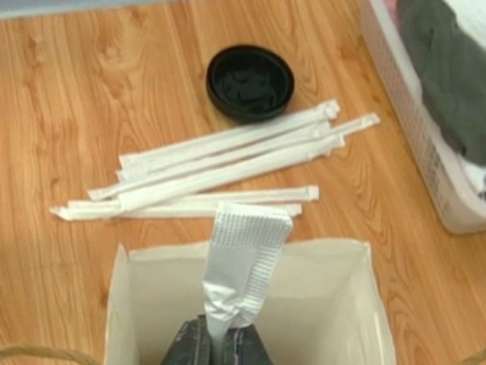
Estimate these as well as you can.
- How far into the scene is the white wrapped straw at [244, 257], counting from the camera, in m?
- Around 0.129 m.
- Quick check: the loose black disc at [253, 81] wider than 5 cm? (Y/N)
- Y.
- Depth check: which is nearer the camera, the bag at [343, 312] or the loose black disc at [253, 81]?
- The bag.
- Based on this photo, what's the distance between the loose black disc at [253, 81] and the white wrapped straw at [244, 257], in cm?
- Around 55.8 cm.
